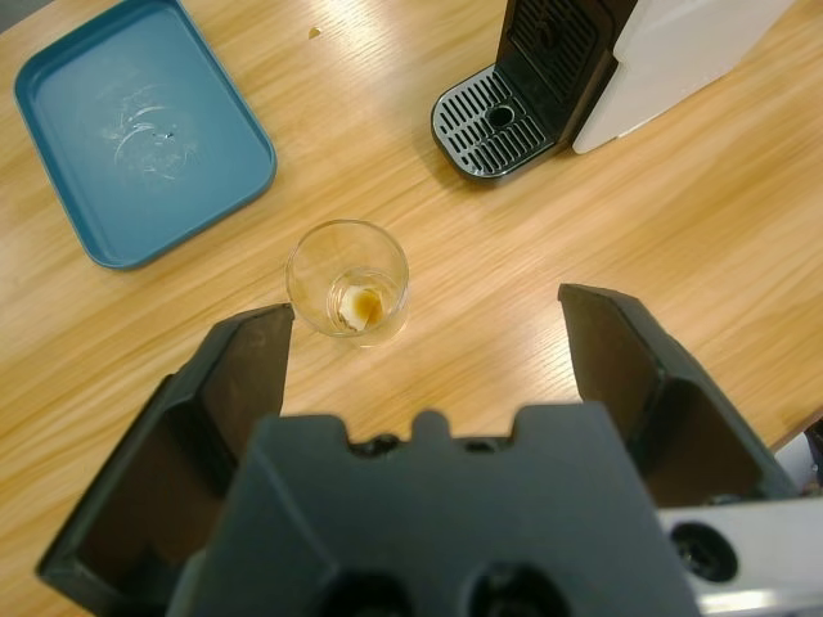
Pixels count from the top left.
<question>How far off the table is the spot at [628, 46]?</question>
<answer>It's 4.5 inches up.</answer>
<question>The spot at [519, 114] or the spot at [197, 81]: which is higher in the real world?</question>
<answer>The spot at [519, 114] is higher.</answer>
